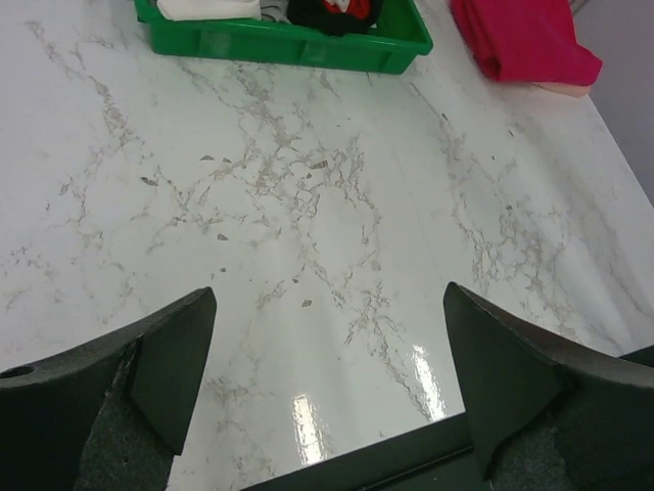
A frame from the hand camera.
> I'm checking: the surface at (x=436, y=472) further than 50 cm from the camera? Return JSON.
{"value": false}
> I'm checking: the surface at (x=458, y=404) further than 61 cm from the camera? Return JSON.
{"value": false}
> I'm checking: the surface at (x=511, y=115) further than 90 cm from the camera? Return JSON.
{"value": false}
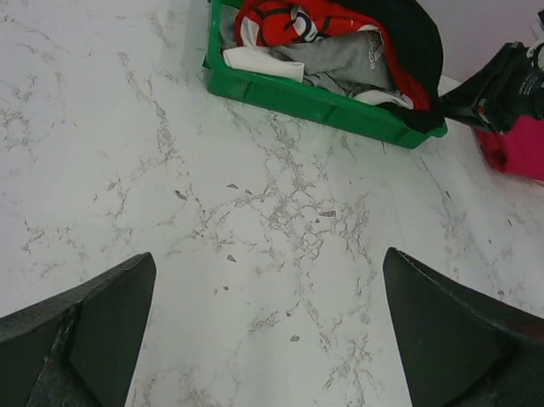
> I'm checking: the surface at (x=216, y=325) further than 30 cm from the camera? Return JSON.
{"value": true}
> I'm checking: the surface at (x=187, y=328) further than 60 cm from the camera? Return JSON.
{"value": false}
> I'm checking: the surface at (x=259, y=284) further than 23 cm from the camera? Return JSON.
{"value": true}
